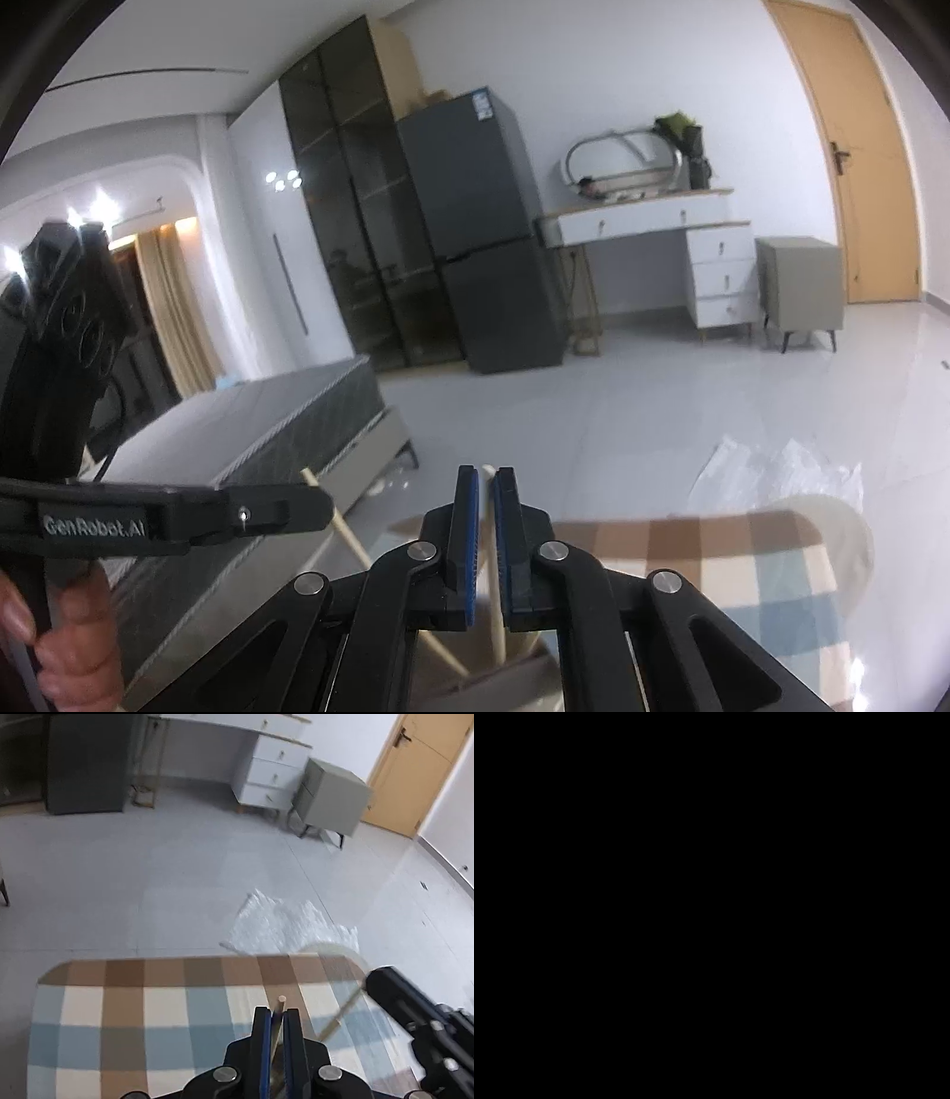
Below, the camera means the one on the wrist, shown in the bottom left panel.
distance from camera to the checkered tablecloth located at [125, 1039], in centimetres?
Roughly 32.9 cm.
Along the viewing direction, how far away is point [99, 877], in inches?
Roughly 42.5 in.
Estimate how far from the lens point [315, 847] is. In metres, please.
Roughly 1.724 m.
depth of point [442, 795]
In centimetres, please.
Roughly 232.7 cm.
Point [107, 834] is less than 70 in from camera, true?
Yes.
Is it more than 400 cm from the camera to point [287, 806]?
No.
